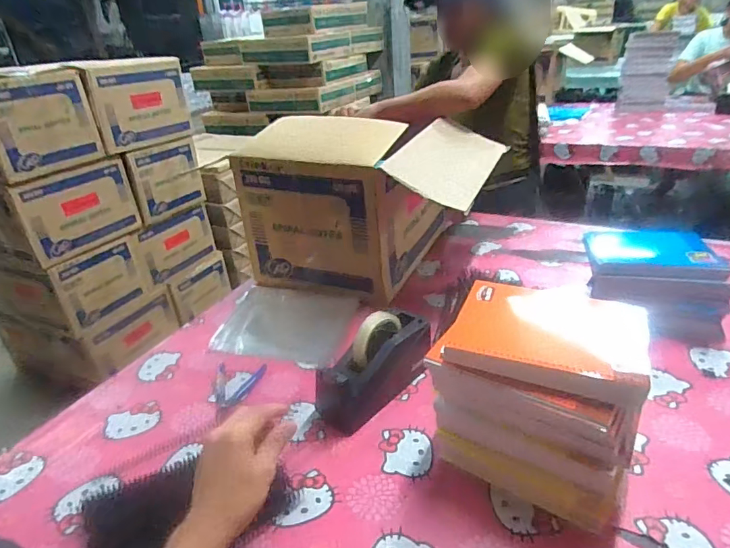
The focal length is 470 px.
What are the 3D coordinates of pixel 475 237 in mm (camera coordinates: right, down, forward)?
(298, -99, 1265)

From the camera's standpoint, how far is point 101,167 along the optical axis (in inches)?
71.74

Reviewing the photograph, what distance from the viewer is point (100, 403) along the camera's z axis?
784mm

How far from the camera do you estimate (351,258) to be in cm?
96.2

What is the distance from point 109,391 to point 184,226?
5.034 ft

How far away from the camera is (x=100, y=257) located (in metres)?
1.91

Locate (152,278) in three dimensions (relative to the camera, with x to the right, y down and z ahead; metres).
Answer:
(-0.969, 0.020, 2.132)

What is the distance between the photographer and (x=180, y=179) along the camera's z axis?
216.5 cm

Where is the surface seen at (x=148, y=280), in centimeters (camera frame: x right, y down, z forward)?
(-97.6, 2.9, 210.8)

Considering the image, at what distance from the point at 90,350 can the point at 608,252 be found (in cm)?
201.3

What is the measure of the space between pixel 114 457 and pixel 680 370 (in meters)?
0.89

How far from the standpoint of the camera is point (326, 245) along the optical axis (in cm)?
97.5

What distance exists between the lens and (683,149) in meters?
1.86

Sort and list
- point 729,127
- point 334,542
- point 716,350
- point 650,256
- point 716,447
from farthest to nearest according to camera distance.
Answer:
point 729,127 > point 650,256 > point 716,350 > point 716,447 > point 334,542

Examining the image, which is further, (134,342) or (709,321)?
(134,342)

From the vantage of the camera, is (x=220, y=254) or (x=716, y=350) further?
(x=220, y=254)

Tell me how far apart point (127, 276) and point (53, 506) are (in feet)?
5.14

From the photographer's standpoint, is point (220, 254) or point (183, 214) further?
point (220, 254)

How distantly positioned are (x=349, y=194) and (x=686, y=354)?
2.131ft

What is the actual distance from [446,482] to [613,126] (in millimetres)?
2221

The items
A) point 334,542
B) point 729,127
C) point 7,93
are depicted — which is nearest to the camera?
point 334,542

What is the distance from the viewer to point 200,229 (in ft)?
7.64

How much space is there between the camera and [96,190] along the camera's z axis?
1821 millimetres
